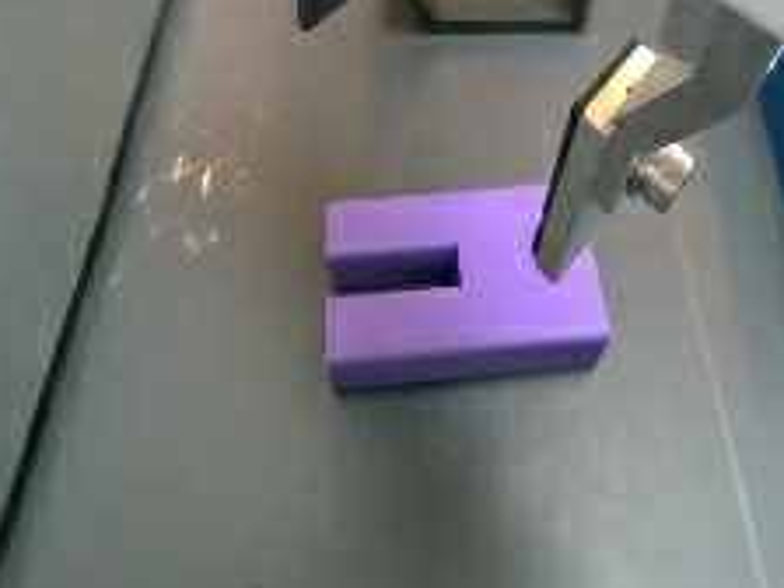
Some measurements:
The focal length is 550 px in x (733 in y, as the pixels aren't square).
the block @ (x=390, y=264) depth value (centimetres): 21.4
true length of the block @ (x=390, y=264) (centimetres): 10.0
